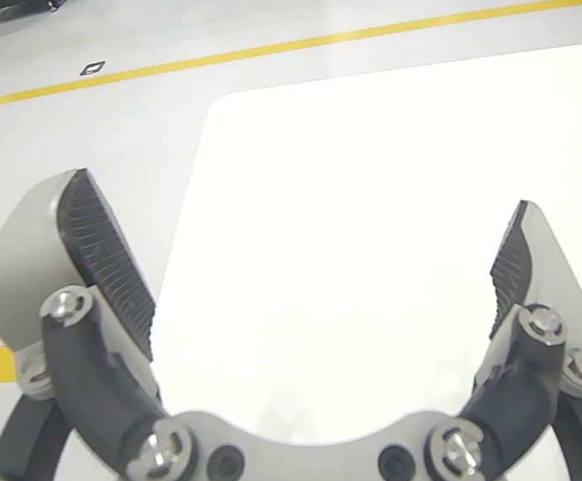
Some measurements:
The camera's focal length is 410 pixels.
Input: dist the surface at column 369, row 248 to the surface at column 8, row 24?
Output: approximately 402.9 centimetres
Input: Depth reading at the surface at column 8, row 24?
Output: approximately 310.4 centimetres
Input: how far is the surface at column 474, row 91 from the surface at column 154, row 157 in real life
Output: approximately 145.2 centimetres
